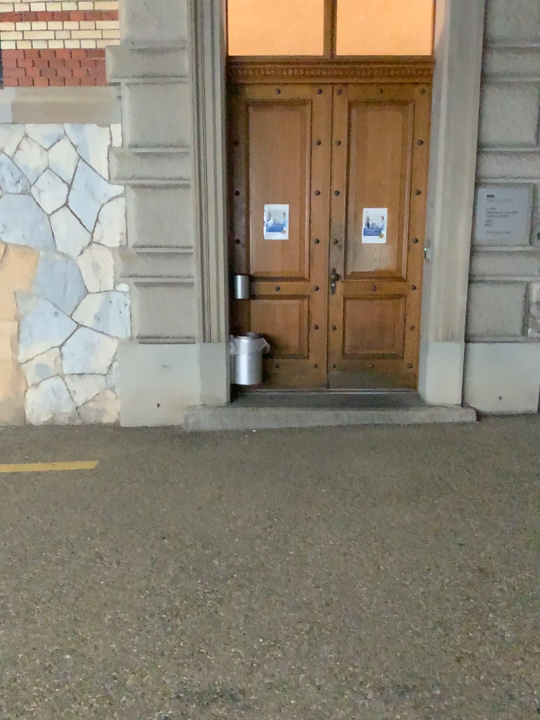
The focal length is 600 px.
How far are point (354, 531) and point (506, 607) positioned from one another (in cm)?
89

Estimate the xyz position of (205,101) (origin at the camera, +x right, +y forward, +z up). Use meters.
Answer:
(-0.49, 4.63, 1.95)

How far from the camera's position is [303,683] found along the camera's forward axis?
7.07 ft

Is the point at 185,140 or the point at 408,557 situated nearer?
the point at 408,557

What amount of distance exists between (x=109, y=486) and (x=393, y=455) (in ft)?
6.48

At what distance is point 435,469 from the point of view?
399 cm

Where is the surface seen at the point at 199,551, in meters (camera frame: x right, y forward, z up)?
(-0.36, 3.08, -1.03)

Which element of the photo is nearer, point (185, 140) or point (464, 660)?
point (464, 660)

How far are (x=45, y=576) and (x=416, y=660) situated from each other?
1.77 meters

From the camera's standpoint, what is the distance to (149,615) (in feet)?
8.41

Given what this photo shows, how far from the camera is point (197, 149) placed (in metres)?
4.72

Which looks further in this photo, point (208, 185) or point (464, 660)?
point (208, 185)

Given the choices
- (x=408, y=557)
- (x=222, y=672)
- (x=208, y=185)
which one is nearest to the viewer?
(x=222, y=672)

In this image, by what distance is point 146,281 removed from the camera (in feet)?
16.4

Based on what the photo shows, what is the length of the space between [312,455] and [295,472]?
0.32m

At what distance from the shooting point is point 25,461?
4359 millimetres

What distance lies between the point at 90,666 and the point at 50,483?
1.90 metres

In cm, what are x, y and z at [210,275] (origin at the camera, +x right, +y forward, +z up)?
(-47, 489, 63)

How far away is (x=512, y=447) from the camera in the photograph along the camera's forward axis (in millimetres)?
4312

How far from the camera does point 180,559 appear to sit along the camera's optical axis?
3.00 meters

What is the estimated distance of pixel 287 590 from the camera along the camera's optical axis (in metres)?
2.71

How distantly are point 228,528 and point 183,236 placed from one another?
8.22 ft

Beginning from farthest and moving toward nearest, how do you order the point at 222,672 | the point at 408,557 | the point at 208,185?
the point at 208,185 → the point at 408,557 → the point at 222,672
